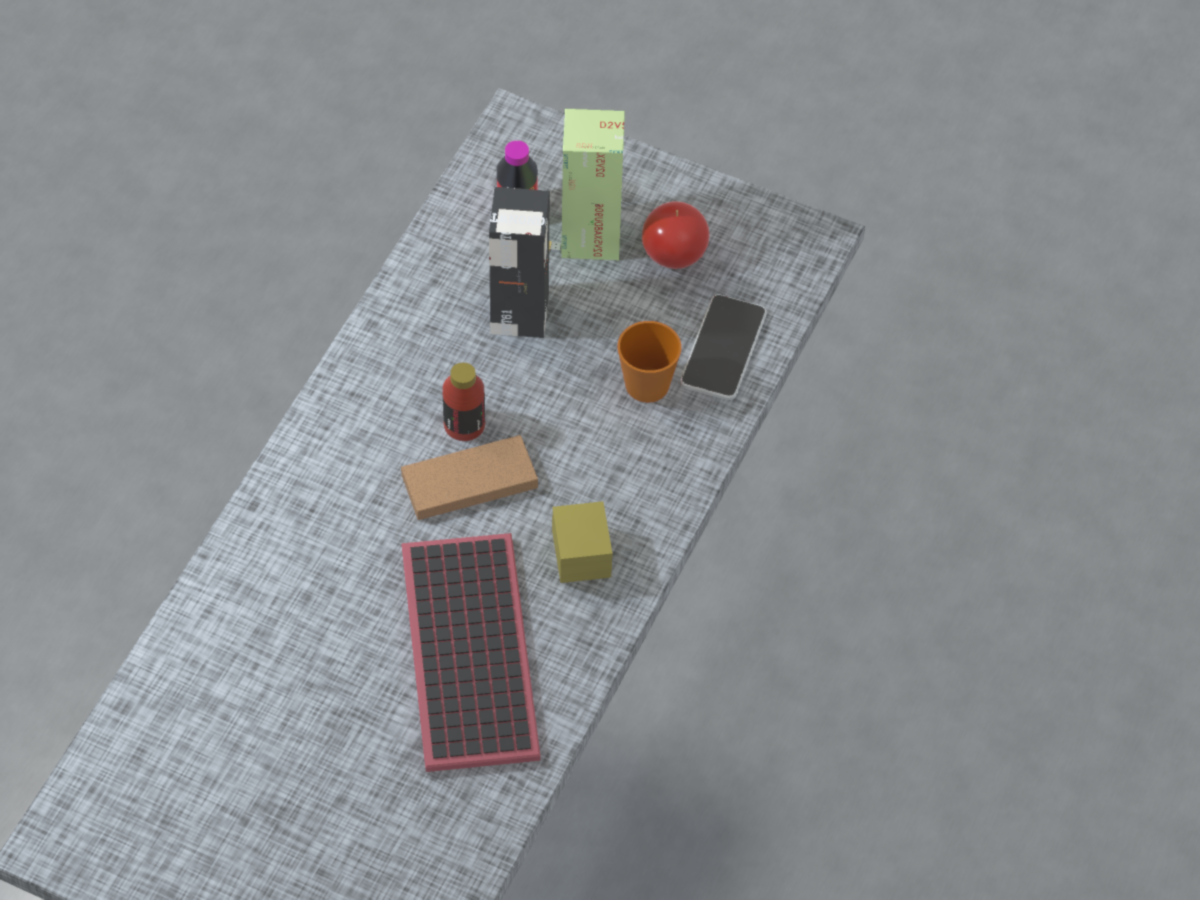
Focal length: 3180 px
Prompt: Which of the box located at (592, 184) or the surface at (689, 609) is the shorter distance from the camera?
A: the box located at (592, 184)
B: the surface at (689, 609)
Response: A

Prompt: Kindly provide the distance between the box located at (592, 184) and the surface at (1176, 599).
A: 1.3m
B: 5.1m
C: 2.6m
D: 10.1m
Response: A

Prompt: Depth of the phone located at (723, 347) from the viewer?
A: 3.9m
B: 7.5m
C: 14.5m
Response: A

